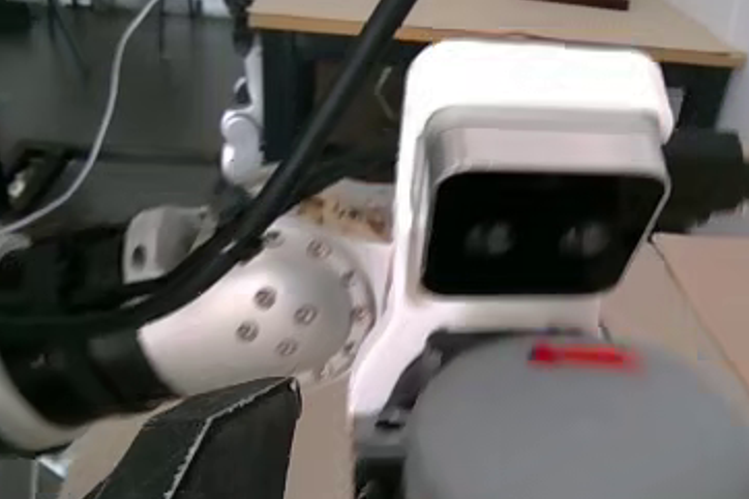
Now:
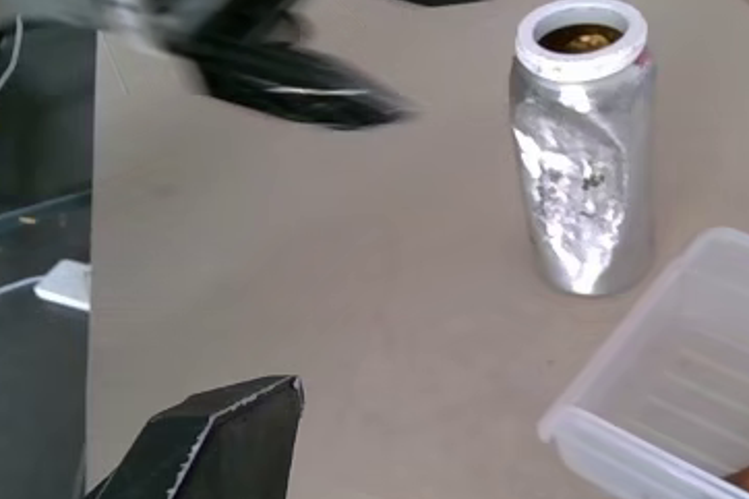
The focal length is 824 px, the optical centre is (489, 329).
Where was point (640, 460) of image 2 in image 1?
out of view
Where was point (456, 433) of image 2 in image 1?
out of view
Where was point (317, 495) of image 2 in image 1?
out of view
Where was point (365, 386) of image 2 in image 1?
out of view
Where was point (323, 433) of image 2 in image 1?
out of view
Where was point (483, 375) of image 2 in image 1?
out of view
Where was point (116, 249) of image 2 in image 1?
out of view
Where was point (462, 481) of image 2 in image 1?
out of view
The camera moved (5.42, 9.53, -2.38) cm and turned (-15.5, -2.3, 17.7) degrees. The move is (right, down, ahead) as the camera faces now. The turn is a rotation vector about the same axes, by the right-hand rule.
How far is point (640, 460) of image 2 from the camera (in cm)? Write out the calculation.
Same point in image 1: out of view, so can't triangulate
Estimated depth ≈ 24.3 cm
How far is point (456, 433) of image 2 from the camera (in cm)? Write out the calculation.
Same point in image 1: out of view, so can't triangulate
Estimated depth ≈ 30.5 cm
